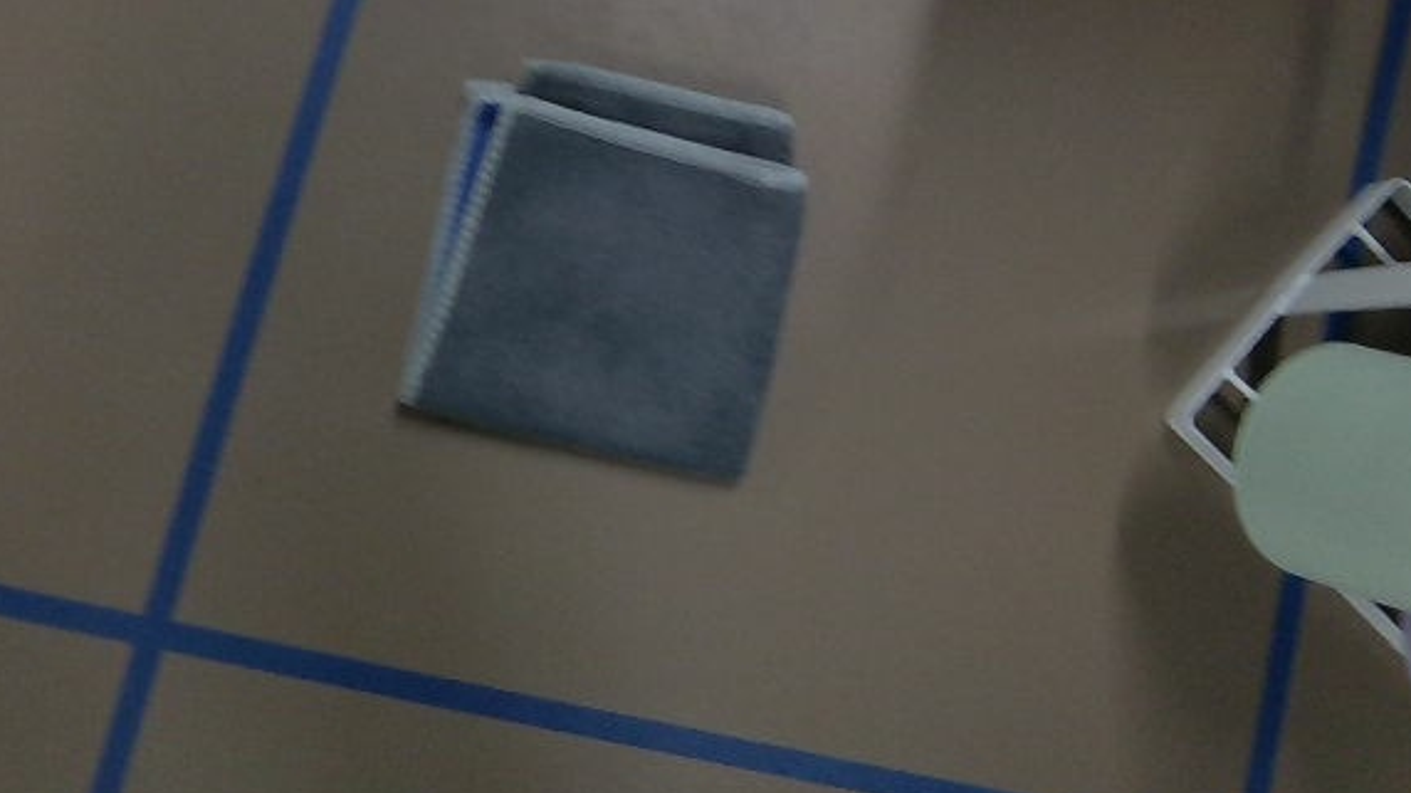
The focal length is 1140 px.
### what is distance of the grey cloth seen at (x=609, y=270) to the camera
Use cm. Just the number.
40.3

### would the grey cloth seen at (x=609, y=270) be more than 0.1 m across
Yes

